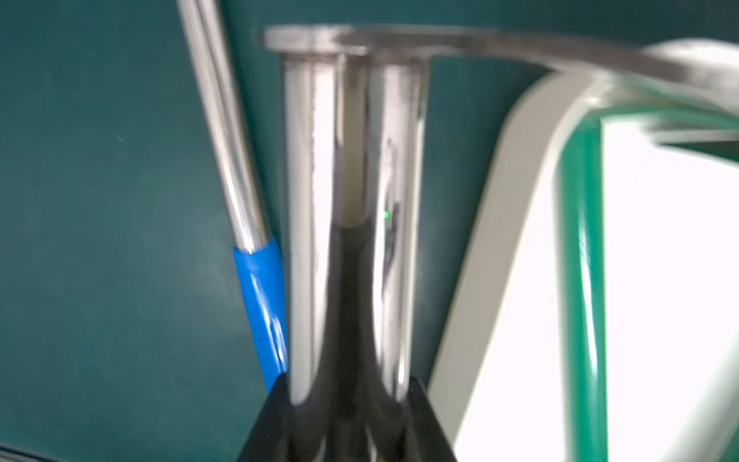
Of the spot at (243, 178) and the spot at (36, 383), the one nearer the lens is the spot at (243, 178).
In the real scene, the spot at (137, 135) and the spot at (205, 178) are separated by 46mm, point to point.
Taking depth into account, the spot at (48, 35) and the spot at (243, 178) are 134mm apart.
